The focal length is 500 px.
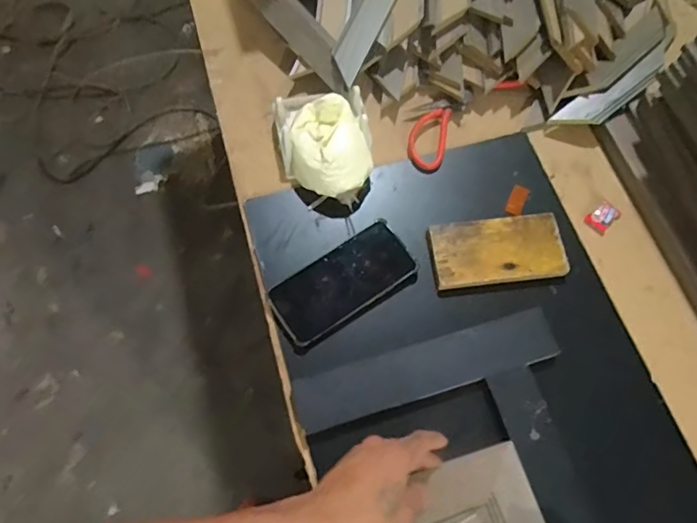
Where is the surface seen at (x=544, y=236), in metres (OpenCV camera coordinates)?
(0.228, -0.029, 0.581)

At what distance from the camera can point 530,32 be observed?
641 millimetres

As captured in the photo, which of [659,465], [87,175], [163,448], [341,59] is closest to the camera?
[659,465]

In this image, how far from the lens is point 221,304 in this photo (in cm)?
139.5

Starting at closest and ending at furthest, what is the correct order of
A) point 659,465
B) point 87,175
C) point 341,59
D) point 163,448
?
point 659,465 → point 341,59 → point 163,448 → point 87,175

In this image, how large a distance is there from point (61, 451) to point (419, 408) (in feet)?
3.739

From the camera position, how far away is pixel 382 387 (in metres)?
0.525

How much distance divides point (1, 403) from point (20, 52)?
1.087 m

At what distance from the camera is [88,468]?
4.149 ft

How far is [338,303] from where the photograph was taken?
548 millimetres

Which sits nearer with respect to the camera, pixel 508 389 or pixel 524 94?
pixel 508 389

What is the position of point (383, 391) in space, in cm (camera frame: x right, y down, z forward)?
(3.7, 13.7, 52.4)

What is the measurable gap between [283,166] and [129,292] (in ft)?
3.187

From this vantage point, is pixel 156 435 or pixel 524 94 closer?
pixel 524 94

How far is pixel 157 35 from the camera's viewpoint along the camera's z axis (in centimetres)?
181.3

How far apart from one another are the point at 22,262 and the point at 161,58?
0.713 m

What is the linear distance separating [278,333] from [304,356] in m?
0.038

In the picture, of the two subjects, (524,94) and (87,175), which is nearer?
(524,94)

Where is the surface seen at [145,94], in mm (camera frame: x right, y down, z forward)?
(-621, -510, 1524)

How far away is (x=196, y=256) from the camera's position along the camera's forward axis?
1407 millimetres

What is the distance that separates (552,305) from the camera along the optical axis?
1.826ft

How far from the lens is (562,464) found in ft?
1.617

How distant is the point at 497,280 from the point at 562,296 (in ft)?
0.254
